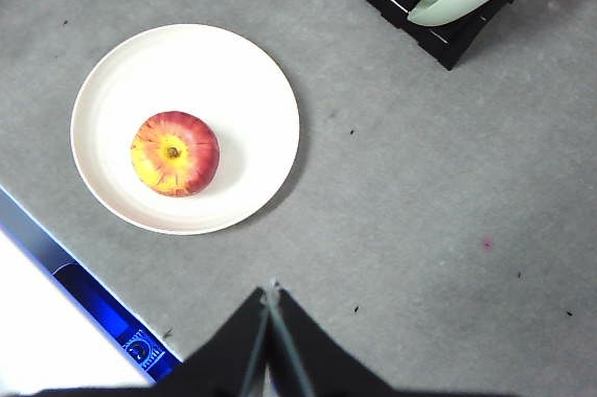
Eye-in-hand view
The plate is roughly 20.1 centimeters across.
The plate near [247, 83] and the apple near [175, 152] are 11.6 centimeters apart.
